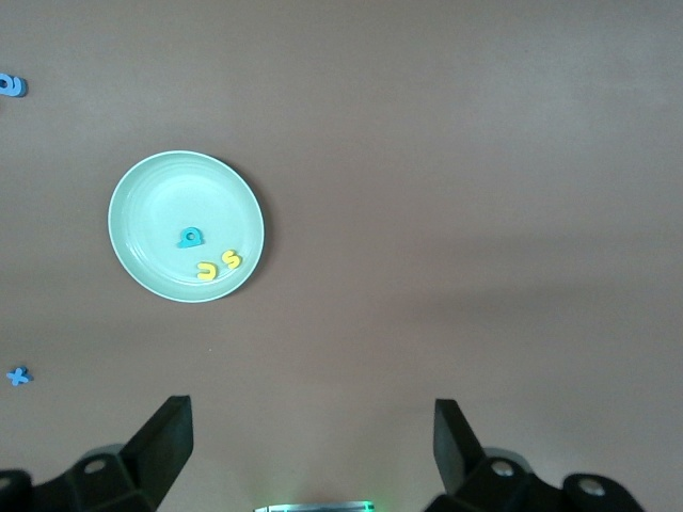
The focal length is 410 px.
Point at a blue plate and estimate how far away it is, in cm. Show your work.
Location: (184, 210)
Edges: (129, 170), (242, 283)
Span in pixels = sqrt((242 - 129)^2 + (283 - 170)^2) = 160 px
True span ≈ 20.0 cm
Depth = focal length * true span / span in pixels = 410 * 20.0 / 160 = 51.2 cm
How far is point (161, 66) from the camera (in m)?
0.506
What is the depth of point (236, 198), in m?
0.538
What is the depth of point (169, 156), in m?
0.511
